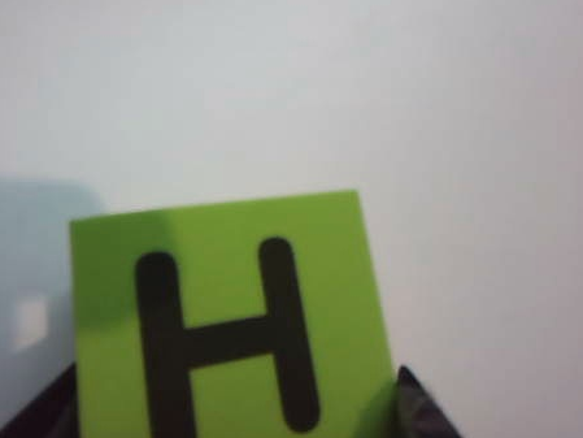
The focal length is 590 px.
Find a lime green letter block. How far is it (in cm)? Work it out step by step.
Location: (230, 332)
Edge pixels: (77, 341), (382, 325)
Size in pixels = sqrt((382 - 77)**2 + (341 - 325)**2) = 305 px
Real size ~ 4.7 cm
Depth = focal length * real size / size in pixels = 590 * 4.7 / 305 = 9.1 cm
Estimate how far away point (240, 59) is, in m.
0.163
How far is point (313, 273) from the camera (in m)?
0.096
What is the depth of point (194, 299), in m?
0.090
